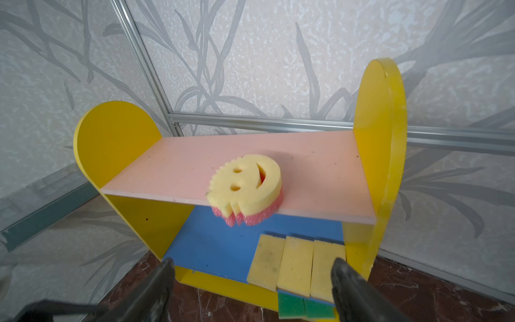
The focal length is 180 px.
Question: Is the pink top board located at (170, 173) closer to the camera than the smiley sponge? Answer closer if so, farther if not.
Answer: farther

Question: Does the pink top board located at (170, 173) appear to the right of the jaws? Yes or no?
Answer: no

